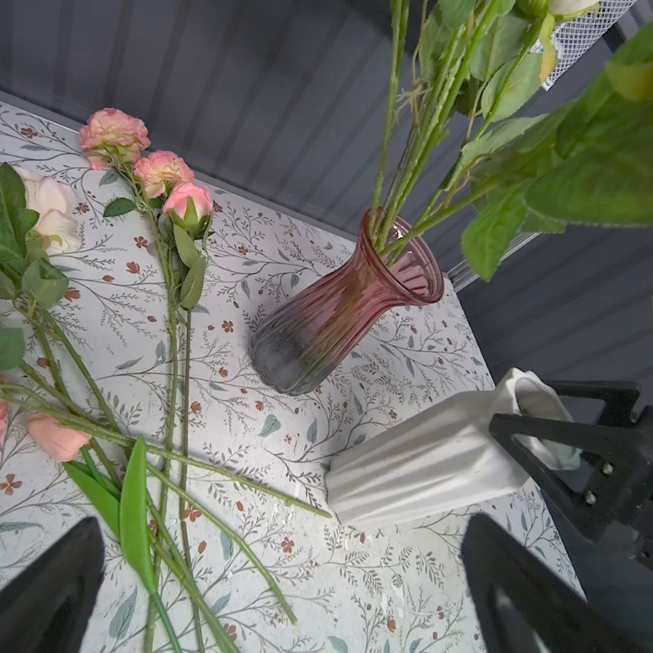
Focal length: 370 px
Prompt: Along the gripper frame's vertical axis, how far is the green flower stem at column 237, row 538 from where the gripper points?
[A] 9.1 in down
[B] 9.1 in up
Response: [A] 9.1 in down

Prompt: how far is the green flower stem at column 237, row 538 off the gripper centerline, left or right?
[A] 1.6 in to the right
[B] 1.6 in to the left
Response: [B] 1.6 in to the left

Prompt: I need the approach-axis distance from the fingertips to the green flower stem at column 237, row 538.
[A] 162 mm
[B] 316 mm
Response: [A] 162 mm

